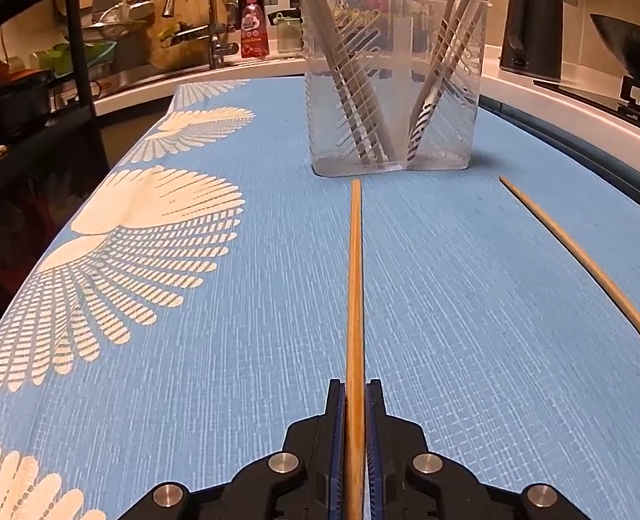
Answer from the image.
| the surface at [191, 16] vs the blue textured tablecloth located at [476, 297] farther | The surface at [191, 16]. |
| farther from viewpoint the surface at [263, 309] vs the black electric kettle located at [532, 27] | The black electric kettle located at [532, 27]. |
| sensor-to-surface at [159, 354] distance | 149mm. |
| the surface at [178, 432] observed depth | 116mm. |
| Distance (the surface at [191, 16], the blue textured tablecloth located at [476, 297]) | 1271mm. |
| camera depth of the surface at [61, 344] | 149mm. |
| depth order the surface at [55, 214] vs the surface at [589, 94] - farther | The surface at [55, 214]. |
